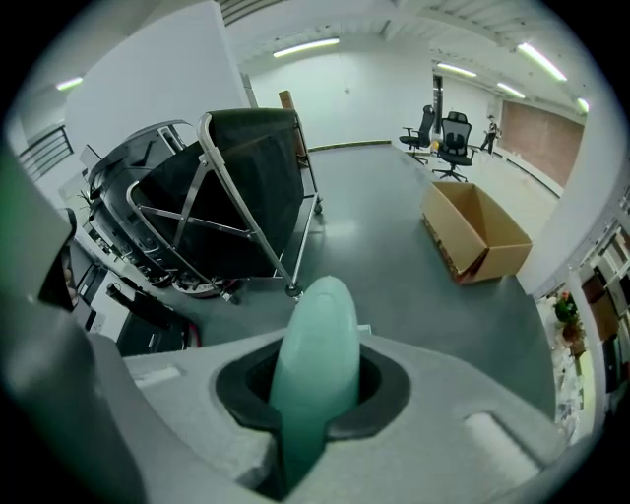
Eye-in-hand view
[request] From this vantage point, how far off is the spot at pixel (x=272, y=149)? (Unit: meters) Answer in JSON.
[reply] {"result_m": 0.491}
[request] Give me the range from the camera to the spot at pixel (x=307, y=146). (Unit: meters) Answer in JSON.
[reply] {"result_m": 3.129}
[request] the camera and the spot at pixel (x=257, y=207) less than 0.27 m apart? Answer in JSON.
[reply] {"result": false}
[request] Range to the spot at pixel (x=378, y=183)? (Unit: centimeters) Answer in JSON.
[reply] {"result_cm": 150.5}
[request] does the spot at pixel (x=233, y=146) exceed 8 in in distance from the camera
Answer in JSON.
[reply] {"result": true}
